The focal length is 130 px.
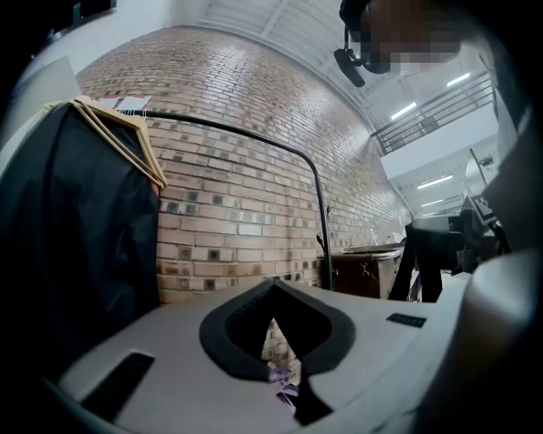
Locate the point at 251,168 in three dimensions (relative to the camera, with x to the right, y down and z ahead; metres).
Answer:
(-0.115, -0.265, 0.673)

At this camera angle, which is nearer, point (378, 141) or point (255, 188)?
point (255, 188)

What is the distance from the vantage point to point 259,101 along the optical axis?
0.84m

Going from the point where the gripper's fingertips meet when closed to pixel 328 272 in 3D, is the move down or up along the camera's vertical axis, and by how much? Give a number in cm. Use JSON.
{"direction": "down", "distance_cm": 17.3}

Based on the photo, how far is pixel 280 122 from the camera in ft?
2.93

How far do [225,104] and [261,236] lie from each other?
2.949ft

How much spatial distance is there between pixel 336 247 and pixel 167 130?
1.29 metres

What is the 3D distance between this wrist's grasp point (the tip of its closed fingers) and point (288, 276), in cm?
60.4

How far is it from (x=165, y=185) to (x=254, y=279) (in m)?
0.57

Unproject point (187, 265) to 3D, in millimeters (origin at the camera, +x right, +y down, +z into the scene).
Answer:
(-339, 196, 436)

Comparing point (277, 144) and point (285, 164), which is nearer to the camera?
point (277, 144)

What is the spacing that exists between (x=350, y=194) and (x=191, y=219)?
1350mm

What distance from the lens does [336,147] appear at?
1.28m

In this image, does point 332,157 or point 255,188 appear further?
point 332,157

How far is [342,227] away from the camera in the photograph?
0.98 m

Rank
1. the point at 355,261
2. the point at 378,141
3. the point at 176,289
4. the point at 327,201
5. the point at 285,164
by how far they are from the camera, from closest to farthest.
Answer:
the point at 176,289 → the point at 355,261 → the point at 285,164 → the point at 327,201 → the point at 378,141

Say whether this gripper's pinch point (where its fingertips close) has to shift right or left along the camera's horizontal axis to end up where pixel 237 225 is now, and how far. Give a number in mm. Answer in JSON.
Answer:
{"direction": "left", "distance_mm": 169}

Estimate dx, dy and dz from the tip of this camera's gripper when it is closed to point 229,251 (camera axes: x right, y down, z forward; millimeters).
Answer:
(-195, 99, 422)

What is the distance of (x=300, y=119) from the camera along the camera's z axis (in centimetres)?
105.5

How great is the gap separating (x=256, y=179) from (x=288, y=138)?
0.49m

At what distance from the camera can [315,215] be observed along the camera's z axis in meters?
0.84

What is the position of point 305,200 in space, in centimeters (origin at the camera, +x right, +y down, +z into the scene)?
(21.2, -10.5, 81.9)

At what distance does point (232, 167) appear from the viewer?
0.62 meters

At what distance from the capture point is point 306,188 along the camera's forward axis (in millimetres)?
853

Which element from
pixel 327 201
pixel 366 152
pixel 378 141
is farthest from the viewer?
pixel 378 141

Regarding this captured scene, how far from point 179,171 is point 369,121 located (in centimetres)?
602.0

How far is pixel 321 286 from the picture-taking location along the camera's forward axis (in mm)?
742
